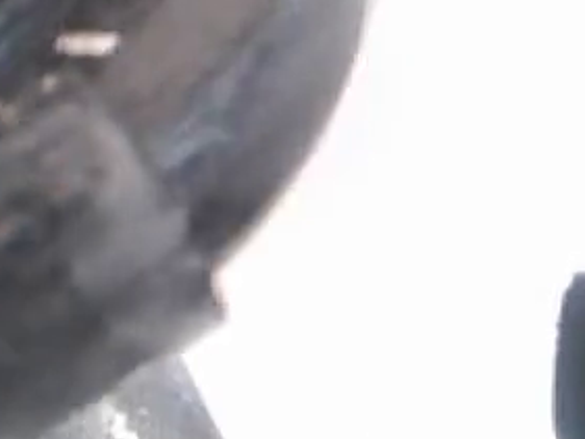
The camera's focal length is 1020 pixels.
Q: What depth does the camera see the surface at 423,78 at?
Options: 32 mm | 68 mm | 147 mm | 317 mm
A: 147 mm
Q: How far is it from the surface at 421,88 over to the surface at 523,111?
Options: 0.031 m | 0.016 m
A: 0.016 m
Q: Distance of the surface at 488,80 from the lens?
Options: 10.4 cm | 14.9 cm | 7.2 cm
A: 14.9 cm
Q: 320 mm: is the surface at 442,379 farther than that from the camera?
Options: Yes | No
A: No
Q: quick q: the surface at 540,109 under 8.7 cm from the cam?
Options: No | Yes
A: No
